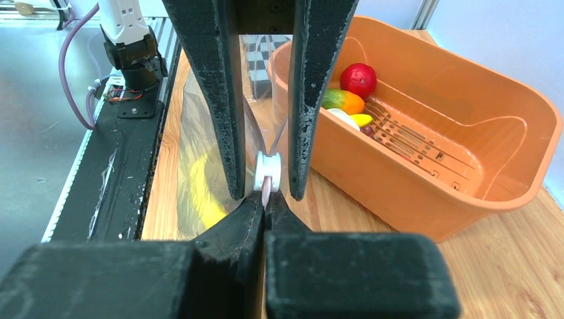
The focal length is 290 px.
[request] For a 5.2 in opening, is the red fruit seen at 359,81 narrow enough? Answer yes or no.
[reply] Yes.
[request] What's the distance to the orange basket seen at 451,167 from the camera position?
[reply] 50.8 cm.
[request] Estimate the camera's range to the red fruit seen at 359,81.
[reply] 54.2 cm.
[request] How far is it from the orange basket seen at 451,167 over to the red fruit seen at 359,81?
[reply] 22.8 cm.
